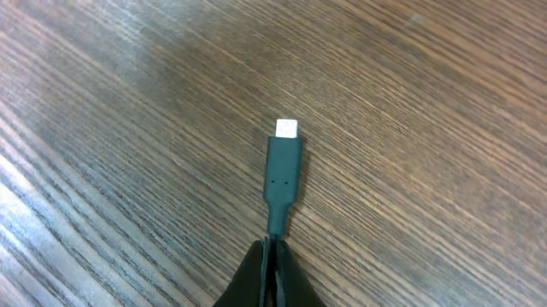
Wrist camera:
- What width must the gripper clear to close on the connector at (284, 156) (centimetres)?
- 1.2 centimetres
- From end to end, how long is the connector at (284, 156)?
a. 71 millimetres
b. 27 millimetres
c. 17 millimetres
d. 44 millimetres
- d. 44 millimetres
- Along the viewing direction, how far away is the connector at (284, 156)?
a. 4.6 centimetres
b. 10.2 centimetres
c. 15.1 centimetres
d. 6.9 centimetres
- b. 10.2 centimetres
